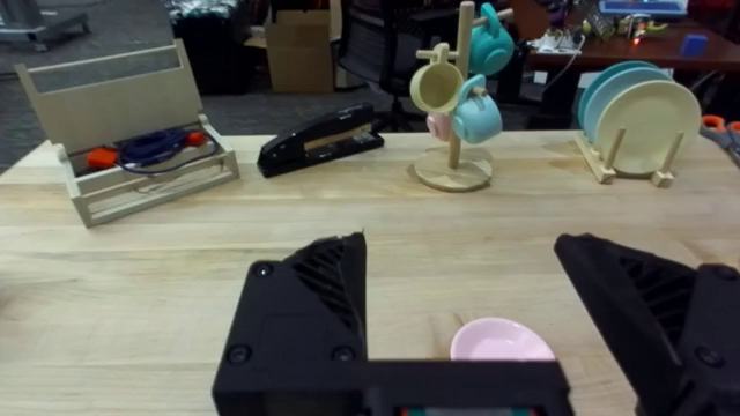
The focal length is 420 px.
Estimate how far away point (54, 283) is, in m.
0.405
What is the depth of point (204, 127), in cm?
57.7
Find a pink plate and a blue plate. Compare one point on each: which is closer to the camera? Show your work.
Pink plate: at (494, 339), depth ≈ 33.9 cm
Blue plate: at (633, 64), depth ≈ 54.3 cm
Compare the depths: 33.9 < 54.3
Answer: pink plate
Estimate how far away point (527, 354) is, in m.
0.327
